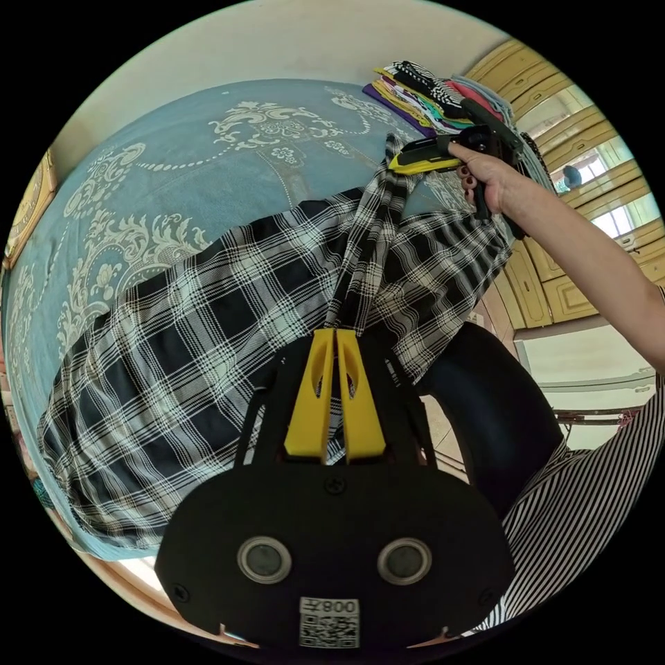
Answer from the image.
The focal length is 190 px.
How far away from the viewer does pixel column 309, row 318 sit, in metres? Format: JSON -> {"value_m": 0.232}
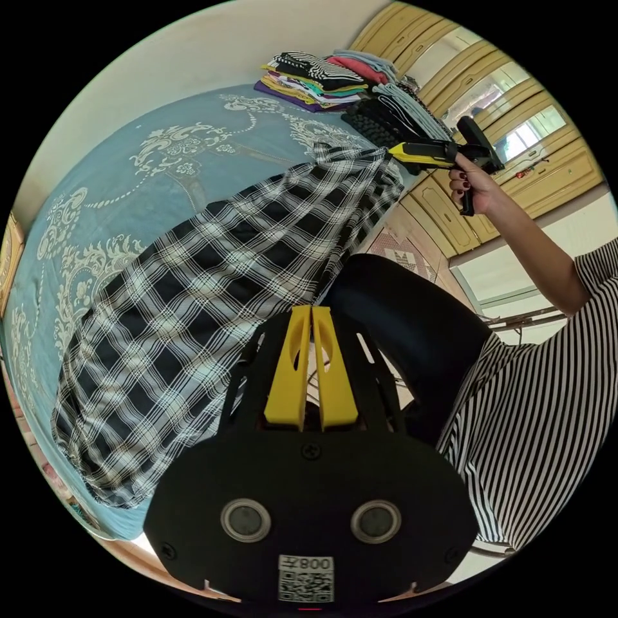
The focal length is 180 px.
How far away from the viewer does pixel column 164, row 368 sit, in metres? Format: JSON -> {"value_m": 0.225}
